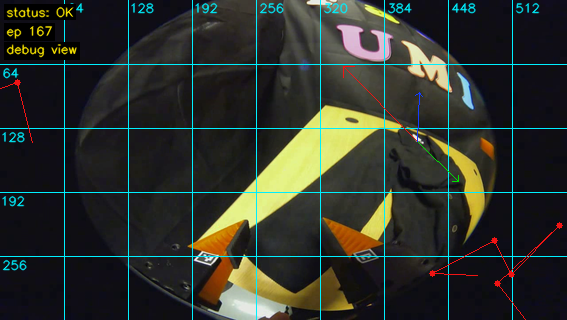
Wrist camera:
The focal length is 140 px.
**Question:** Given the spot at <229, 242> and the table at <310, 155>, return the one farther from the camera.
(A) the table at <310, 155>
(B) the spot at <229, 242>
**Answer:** (A) the table at <310, 155>

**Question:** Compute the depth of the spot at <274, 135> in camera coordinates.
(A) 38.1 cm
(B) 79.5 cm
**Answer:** (B) 79.5 cm

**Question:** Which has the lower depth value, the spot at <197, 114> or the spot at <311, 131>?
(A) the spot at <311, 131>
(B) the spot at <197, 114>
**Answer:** (B) the spot at <197, 114>

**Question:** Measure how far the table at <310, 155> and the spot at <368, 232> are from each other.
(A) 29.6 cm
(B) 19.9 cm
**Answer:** (B) 19.9 cm

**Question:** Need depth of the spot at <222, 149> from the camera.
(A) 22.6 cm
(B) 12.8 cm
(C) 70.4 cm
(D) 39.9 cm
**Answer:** (D) 39.9 cm

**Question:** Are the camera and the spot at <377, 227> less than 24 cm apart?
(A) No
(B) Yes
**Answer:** (B) Yes

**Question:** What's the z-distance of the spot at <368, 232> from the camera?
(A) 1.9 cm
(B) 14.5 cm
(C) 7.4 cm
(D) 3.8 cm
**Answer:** (B) 14.5 cm

